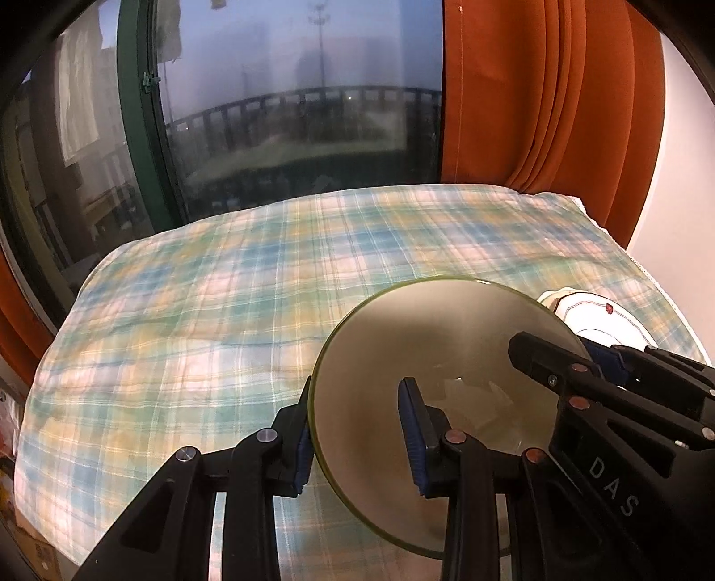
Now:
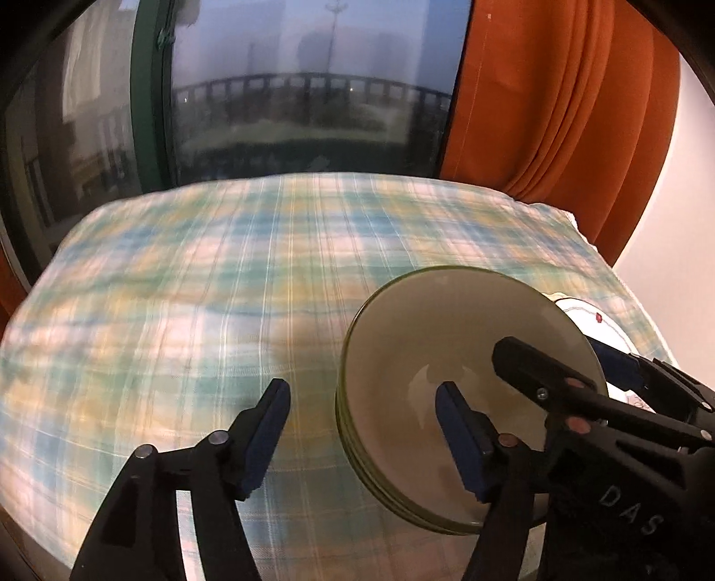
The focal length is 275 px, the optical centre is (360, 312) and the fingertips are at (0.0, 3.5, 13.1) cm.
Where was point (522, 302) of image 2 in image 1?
[511, 304]
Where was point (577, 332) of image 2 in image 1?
[568, 332]
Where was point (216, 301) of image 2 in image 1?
[229, 335]
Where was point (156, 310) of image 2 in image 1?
[175, 347]
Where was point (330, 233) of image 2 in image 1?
[334, 255]
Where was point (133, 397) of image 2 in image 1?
[161, 429]
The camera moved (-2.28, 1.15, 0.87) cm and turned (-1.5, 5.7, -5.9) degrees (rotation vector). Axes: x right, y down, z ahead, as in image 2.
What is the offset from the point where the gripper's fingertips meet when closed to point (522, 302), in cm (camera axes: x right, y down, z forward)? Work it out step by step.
Match in image 1: (511, 304)
Lens distortion: too large to triangulate
Depth ≈ 13.5 cm
Right of the camera ≈ 9.1 cm
Down from the camera ≈ -0.6 cm
From the fingertips = (right, down, depth) - fingertips = (9.1, -0.6, 13.5) - (0.0, 3.5, 13.1) = (9.1, -4.1, 0.4) cm
Would the fingertips close on that exact spot? no
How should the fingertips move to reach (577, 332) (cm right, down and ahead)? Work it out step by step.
Match in image 1: (568, 332)
Lens distortion: too large to triangulate
Depth ≈ 11.7 cm
Right of the camera ≈ 12.0 cm
Down from the camera ≈ 1.1 cm
From the fingertips = (right, down, depth) - fingertips = (12.0, 1.1, 11.7) - (0.0, 3.5, 13.1) = (12.0, -2.4, -1.4) cm
Would the fingertips close on that exact spot? no
